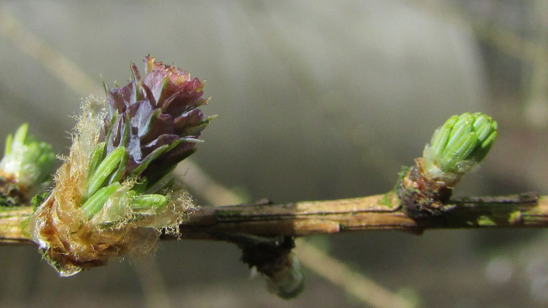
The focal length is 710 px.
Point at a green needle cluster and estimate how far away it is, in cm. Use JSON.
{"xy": [112, 183], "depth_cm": 5.6}
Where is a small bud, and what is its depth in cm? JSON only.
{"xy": [445, 162], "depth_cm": 6.2}
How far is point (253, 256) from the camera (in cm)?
6.7
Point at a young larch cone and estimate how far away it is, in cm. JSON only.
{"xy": [122, 170], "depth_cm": 5.6}
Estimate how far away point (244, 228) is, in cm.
6.4
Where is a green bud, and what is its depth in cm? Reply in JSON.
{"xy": [460, 144], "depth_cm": 6.1}
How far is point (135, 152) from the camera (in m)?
0.056
